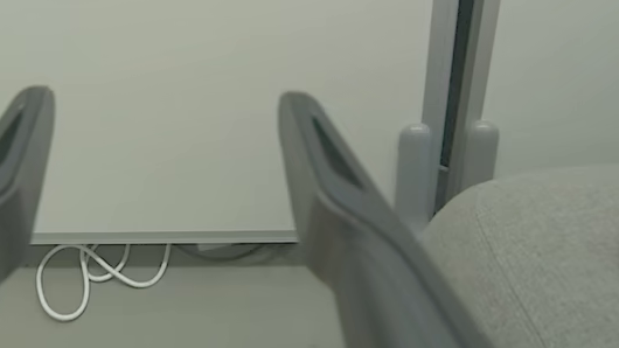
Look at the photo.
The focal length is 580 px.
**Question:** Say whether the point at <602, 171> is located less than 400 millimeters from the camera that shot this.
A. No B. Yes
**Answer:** A.

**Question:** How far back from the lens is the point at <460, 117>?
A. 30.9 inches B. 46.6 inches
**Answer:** A.

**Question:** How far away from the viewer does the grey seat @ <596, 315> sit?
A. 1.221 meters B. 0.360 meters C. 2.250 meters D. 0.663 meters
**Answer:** B.

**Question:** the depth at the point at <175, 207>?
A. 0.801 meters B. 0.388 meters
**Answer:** A.

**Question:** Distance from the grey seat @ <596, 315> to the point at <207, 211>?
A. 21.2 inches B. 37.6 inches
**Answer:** A.

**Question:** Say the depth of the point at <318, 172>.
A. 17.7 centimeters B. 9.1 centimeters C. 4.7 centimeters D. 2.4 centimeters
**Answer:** B.

